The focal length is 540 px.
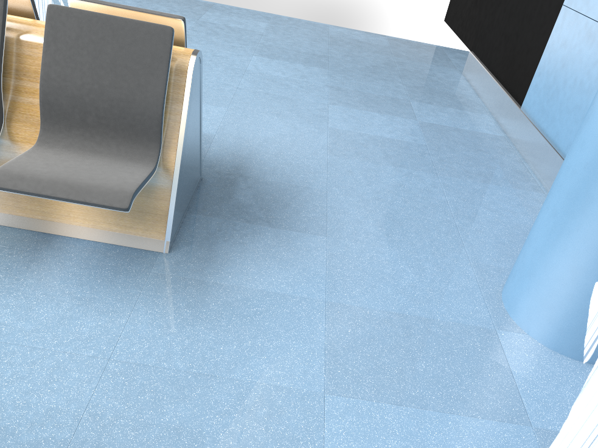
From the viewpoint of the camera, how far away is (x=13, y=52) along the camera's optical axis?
2175 millimetres

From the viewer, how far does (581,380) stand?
2.13 m

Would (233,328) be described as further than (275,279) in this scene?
No

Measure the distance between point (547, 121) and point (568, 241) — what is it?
6.85ft

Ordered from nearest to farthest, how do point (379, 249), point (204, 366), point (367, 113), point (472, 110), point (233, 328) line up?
point (204, 366), point (233, 328), point (379, 249), point (367, 113), point (472, 110)

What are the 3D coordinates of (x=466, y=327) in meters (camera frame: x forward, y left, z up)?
(2.28, -0.71, -0.44)

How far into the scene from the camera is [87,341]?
186 centimetres

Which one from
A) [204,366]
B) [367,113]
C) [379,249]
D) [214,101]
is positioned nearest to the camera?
[204,366]

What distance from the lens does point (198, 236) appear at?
2.50 m

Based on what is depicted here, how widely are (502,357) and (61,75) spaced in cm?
208

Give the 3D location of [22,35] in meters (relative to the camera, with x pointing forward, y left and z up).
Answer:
(2.17, 1.11, 0.76)

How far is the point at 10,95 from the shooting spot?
221 cm

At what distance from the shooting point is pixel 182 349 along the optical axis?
1.91 m

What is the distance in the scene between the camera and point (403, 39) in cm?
694

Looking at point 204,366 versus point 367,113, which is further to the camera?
point 367,113

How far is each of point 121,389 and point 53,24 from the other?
1.41 meters

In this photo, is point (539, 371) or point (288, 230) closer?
point (539, 371)

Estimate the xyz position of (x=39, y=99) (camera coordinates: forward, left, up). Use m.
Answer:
(2.15, 1.04, 0.50)

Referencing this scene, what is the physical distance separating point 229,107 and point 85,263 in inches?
79.4

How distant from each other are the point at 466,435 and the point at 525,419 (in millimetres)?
263

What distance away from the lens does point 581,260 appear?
2061 millimetres

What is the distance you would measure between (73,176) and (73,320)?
20.5 inches

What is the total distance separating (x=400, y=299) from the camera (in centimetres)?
237
